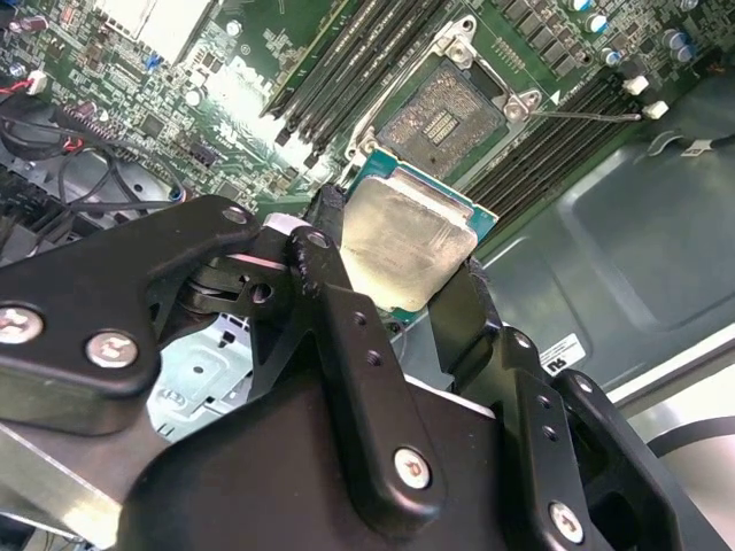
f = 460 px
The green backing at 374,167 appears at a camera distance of 13.2 cm.
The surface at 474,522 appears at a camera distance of 6.7 cm.
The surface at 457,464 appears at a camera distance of 7.6 cm.
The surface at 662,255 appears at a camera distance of 21.5 cm.
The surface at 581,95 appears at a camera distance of 25.4 cm.
